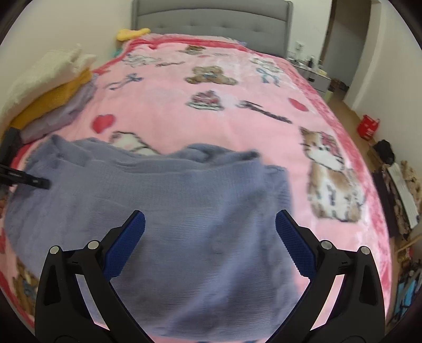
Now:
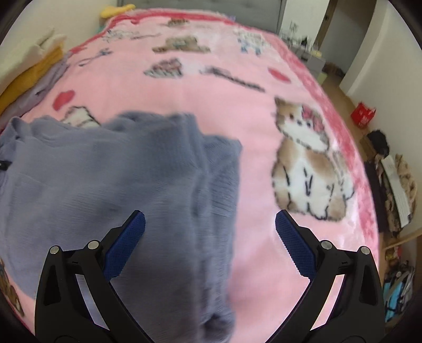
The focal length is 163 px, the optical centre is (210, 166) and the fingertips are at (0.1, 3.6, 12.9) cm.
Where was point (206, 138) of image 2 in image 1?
[268, 168]
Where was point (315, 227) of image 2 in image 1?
[340, 227]
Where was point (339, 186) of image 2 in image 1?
[354, 196]
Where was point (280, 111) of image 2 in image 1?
[306, 140]
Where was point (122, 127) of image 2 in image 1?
[198, 159]
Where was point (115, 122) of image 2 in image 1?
[187, 153]
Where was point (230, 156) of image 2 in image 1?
[283, 180]
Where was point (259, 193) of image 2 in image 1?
[301, 206]
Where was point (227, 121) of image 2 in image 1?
[270, 151]
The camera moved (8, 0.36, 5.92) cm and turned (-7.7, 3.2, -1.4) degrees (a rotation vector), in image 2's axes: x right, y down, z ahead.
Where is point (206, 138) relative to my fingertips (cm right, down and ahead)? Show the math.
In image 1: (268, 168)
Lens distortion: small
Corrected for the turn = (268, 168) rotated by (7.7, -3.2, 1.4) degrees = (258, 147)
Shift in x = 258 - 206 = 52 px
Pixels from centre = 258 - 210 = 48 px
Depth = (focal length · move right - pixels from centre · move ahead) / shift = (163 · 8 - 48 · 5.92) / 52 = (1304 - 284.16) / 52 = 1019.84 / 52 = 19.6 cm
Right of the camera = (x - centre x) · depth / focal length = (206 - 210) · 19.6 / 163 = -0.5 cm
Down from the camera = (y - centre y) · depth / focal length = (138 - 166) · 19.6 / 163 = -3.4 cm
From the fingertips = (right, down, depth) - fingertips = (-0.5, -3.4, 19.6) - (0.1, 3.6, 12.9) = (-0.6, -7.0, 6.7) cm
Between the fingers? no
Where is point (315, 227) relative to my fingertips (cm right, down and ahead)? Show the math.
In image 1: (340, 227)
Lens distortion: too large to triangulate
Depth by eye ≈ 18.1 cm
Right of the camera ≈ 14.7 cm
Down from the camera ≈ 8.6 cm
From the fingertips = (right, down, depth) - fingertips = (14.7, 8.6, 18.1) - (0.1, 3.6, 12.9) = (14.6, 5.0, 5.2) cm
Between the fingers? no
